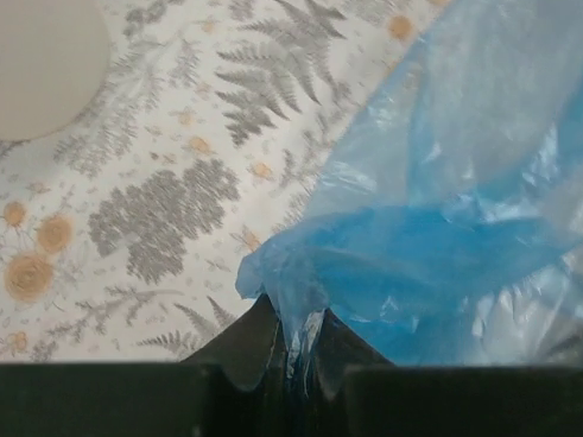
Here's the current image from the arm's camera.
What distance is there between point (172, 116) and point (64, 217)? Give it in cm. No need to be exact. 13 cm
What is the distance between point (366, 10) and point (131, 195), measured point to point? Give it in cm. No need to be exact. 27 cm
Please give distance of point (189, 115) from point (75, 156). Give it in cm. No need to be exact. 10 cm
